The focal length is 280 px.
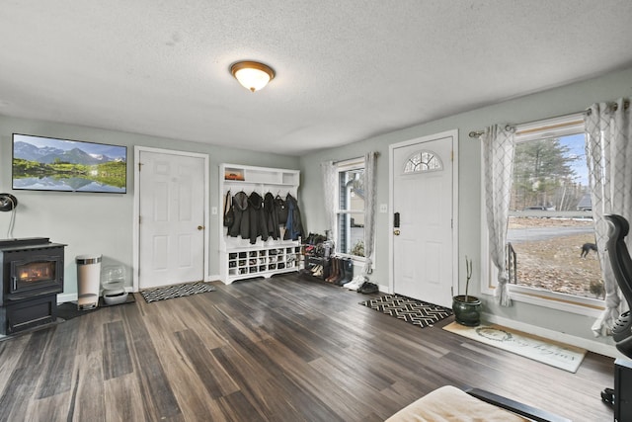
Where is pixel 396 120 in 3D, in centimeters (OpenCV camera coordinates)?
(106, -120, 369)

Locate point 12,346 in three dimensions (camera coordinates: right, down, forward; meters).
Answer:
(-2.81, 1.25, 2.59)

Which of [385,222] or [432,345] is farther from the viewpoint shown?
[385,222]

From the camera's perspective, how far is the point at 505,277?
9.70 feet

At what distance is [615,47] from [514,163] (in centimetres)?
121

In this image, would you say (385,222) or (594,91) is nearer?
(594,91)

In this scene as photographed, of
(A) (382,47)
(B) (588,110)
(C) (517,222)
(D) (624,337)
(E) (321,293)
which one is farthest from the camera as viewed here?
(E) (321,293)

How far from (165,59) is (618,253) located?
3.17 metres

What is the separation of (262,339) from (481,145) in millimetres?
3172

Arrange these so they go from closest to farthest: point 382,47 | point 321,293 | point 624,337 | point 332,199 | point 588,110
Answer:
1. point 624,337
2. point 382,47
3. point 588,110
4. point 321,293
5. point 332,199

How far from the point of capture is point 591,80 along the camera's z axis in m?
2.51

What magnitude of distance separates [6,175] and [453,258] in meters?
5.63

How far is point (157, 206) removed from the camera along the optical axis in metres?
4.46

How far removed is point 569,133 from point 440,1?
2090mm

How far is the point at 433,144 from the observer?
3.70 meters

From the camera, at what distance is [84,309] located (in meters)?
3.52

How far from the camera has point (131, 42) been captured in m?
1.99

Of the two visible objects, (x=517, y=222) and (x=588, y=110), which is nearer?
(x=588, y=110)

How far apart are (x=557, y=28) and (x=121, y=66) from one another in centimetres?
322

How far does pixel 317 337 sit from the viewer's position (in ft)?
9.13

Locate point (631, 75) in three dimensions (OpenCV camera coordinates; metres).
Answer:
(2.60, -1.12, 2.30)

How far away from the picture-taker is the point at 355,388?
1985 millimetres

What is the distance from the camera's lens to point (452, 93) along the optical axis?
2840 mm
